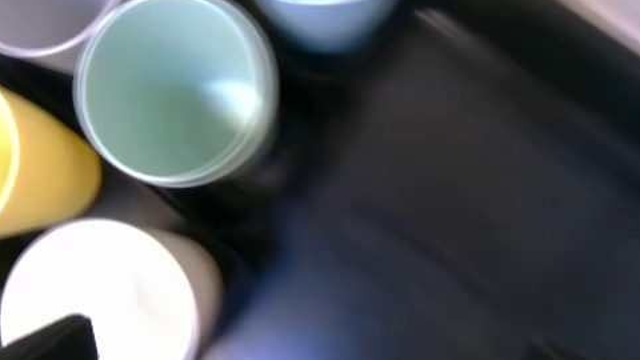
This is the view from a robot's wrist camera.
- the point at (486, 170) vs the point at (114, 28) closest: the point at (114, 28)
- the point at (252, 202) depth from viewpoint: 24.6 cm
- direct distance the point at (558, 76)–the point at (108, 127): 22.2 cm
